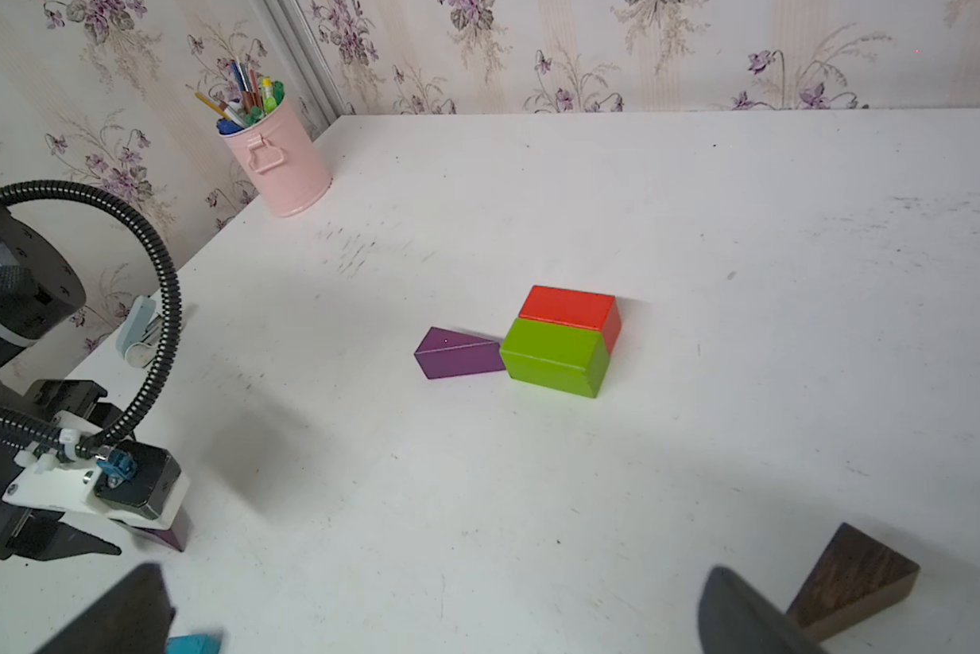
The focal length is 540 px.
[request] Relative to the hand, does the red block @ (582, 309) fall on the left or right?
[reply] Right.
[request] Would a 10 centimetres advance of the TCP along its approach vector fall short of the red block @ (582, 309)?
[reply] Yes.
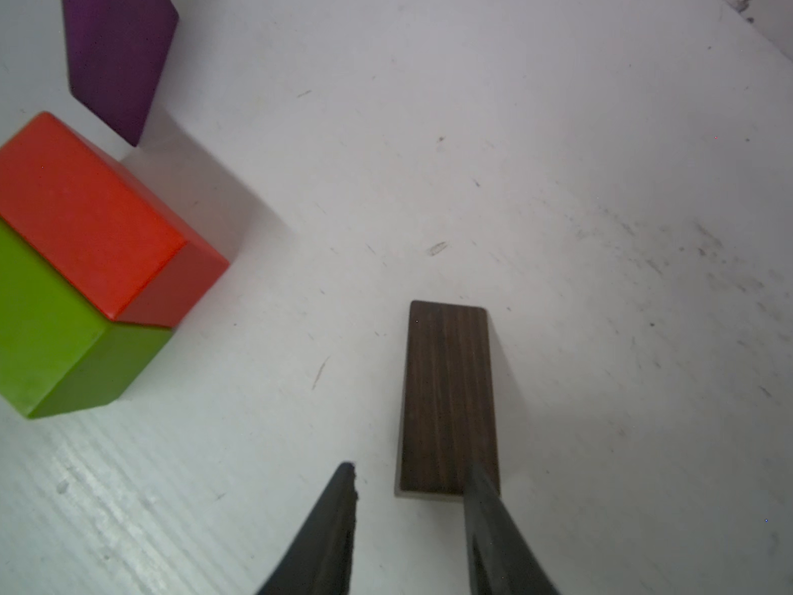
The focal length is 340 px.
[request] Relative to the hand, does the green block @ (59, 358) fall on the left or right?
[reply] Left.
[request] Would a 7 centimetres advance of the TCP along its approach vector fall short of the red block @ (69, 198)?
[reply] No.
